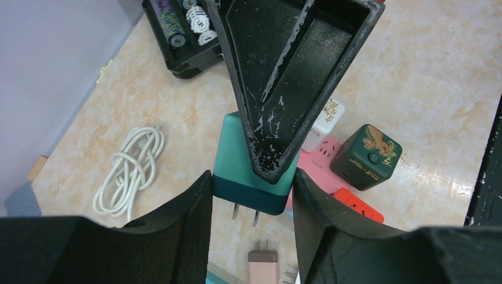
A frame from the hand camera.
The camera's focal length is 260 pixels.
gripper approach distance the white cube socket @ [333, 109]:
152 millimetres
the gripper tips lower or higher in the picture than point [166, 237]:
Higher
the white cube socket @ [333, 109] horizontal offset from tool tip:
Right: 96 millimetres
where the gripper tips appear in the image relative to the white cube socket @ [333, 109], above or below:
Below
